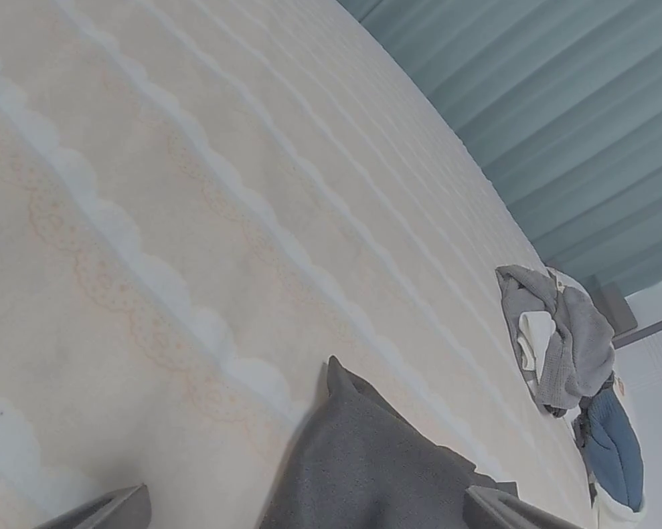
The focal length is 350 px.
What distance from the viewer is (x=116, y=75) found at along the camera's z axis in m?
0.162

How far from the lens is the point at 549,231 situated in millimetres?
1446

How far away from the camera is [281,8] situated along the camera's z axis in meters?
0.470

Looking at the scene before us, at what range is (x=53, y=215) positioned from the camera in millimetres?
104

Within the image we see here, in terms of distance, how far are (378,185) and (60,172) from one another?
261 mm

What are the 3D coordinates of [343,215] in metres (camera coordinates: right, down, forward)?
(0.009, -0.035, 0.249)

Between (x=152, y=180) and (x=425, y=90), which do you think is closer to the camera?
(x=152, y=180)

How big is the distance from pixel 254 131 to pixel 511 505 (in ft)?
0.771

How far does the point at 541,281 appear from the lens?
1.626ft

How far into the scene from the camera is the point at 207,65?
23.0 cm

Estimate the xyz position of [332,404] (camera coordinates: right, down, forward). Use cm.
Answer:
(0.1, 6.0, 14.2)

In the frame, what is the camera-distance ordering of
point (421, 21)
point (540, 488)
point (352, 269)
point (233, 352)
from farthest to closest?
point (421, 21)
point (540, 488)
point (352, 269)
point (233, 352)

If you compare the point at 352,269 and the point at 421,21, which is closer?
the point at 352,269

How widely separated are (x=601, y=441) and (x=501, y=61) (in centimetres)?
133.8

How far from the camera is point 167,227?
0.139 meters

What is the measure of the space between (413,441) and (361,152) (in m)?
0.272

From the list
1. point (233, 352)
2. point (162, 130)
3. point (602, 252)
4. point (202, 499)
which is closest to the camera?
point (202, 499)

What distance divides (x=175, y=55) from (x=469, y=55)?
1.410 meters

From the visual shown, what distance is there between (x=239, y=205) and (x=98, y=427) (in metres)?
0.126

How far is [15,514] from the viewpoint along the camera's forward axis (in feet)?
0.168

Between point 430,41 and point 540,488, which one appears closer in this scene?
point 540,488

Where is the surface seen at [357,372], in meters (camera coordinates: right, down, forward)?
(0.014, 0.055, 0.174)

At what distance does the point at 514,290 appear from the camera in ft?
1.581
